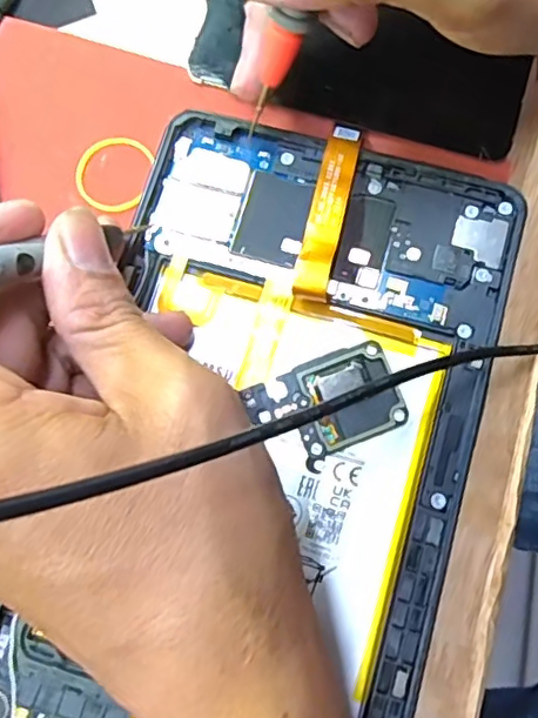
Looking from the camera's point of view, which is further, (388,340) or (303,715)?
(388,340)

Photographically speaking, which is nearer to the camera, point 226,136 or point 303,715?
point 303,715

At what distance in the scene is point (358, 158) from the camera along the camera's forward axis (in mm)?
214

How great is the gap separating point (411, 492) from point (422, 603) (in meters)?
0.03

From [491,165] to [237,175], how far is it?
0.286 feet

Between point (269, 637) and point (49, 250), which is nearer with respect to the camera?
point (269, 637)

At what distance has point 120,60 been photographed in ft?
0.78

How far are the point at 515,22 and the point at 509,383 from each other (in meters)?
0.11

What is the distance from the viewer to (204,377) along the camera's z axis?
155mm

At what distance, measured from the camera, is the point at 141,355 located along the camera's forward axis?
159mm

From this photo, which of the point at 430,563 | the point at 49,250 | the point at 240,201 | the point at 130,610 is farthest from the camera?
the point at 240,201

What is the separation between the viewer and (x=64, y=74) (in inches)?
9.41

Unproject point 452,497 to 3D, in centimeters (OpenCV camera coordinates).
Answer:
(5.5, 4.1, 19.9)

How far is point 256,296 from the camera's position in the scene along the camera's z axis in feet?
0.70

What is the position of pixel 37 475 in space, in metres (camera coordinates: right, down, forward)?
(-0.044, 0.022, 0.132)

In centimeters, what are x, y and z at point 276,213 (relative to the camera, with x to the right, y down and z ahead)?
(0.3, -4.9, 21.8)

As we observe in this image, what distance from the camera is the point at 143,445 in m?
0.14

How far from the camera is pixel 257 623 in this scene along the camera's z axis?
0.14 metres

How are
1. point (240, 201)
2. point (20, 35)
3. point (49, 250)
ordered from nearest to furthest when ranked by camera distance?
1. point (49, 250)
2. point (240, 201)
3. point (20, 35)

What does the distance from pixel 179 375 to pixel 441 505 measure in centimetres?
9.4

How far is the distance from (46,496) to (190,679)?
61 mm

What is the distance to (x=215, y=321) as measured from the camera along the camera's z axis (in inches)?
8.46

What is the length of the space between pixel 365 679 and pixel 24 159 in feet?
0.66
